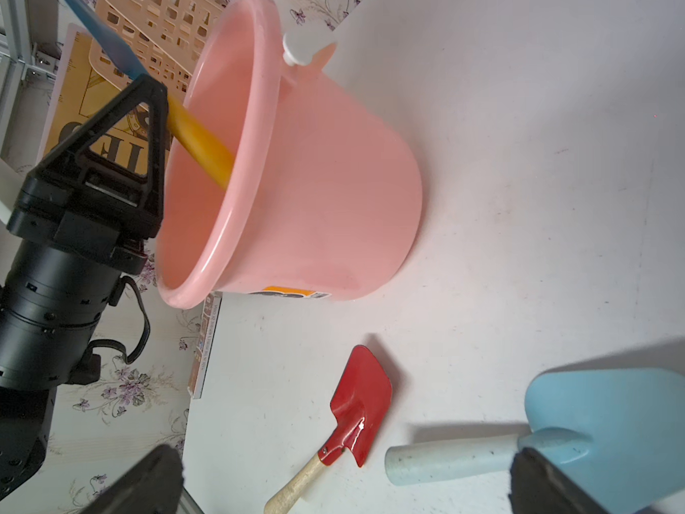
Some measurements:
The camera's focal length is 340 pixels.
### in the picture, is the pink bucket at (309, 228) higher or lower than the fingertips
higher

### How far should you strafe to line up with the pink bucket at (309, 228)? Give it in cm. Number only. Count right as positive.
-2.1

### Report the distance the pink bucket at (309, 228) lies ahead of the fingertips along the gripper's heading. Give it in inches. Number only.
6.2

